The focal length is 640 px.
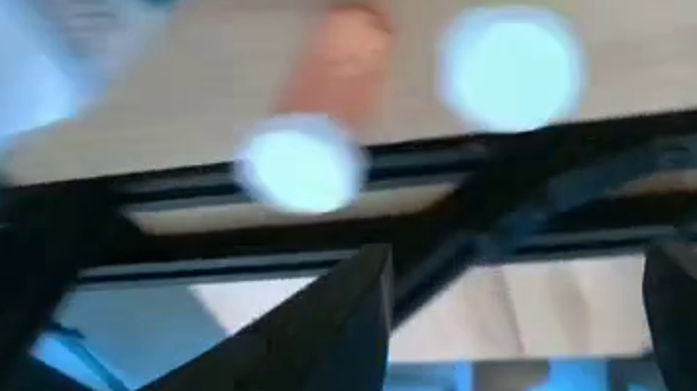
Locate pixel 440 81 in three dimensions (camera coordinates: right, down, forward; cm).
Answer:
(3.0, -3.6, 20.0)

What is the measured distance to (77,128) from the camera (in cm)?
25.7

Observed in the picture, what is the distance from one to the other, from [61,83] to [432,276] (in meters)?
0.130

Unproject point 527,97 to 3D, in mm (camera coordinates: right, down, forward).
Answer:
(36, -20, 125)

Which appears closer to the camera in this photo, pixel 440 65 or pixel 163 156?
pixel 440 65

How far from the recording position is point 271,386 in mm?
64

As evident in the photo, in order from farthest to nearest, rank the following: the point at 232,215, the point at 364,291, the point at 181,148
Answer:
the point at 232,215 > the point at 181,148 > the point at 364,291

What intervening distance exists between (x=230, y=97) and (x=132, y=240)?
169 millimetres

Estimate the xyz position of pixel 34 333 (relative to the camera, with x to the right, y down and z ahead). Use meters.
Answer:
(-0.121, 0.053, 0.279)

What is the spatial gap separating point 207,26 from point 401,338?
24.1cm

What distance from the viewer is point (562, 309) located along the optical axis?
333mm

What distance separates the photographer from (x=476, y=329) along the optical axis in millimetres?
369

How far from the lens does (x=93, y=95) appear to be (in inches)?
6.36

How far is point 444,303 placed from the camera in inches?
14.05

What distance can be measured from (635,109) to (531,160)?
0.047 metres

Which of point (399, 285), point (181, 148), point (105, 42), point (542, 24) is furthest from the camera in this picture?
point (181, 148)

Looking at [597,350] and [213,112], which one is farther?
[597,350]

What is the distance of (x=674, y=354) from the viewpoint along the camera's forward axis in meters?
0.087

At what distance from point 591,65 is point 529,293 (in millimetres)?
174

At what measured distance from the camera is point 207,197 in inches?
11.73

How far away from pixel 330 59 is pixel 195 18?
0.053 metres

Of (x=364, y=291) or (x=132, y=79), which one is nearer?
(x=364, y=291)

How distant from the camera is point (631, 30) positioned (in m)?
0.172
